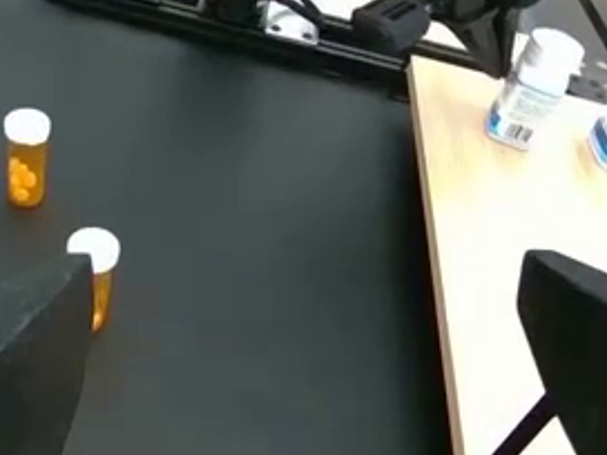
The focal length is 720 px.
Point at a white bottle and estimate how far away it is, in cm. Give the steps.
Pixel: (552, 59)
Edges: (504, 142), (563, 35)
Size in the image = sqrt((563 - 504)^2 + (142 - 35)^2) = 122 px
True size ≈ 8.9 cm
Depth = focal length * true size / size in the image = 720 * 8.9 / 122 = 52.5 cm
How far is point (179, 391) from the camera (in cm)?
39.0
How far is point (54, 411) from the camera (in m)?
0.088
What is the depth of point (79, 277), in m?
0.097
